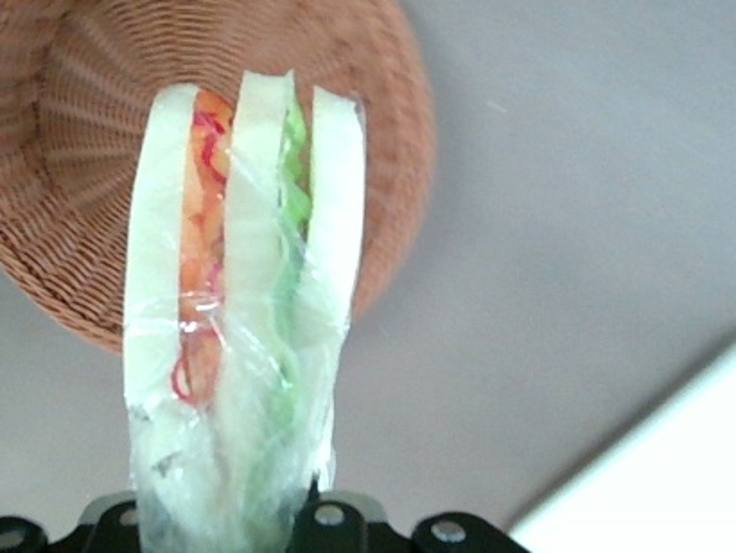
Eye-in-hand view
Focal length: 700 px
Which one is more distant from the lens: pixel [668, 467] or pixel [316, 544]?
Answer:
pixel [668, 467]
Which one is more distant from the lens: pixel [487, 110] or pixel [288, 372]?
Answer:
pixel [487, 110]
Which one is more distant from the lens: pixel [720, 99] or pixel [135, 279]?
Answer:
pixel [720, 99]
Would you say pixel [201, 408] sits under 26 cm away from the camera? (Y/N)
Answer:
Y
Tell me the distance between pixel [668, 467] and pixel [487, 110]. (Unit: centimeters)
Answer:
28.6 cm
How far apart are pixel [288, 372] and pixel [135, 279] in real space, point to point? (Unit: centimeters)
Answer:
3.1 cm
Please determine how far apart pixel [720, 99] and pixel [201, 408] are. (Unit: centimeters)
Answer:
41.4 cm
